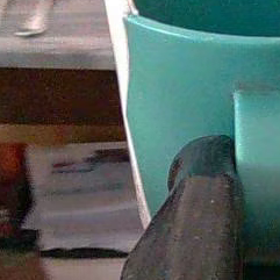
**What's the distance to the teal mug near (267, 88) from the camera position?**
8.8 centimeters

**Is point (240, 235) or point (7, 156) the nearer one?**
point (240, 235)

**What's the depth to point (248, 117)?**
8.2 centimeters

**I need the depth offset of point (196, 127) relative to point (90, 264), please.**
-82.6 centimeters

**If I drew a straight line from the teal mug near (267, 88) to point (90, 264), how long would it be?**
87.9 centimeters

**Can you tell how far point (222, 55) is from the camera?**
8.6 centimeters

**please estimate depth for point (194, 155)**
8.3 centimeters

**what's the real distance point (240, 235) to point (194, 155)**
1.9 centimeters

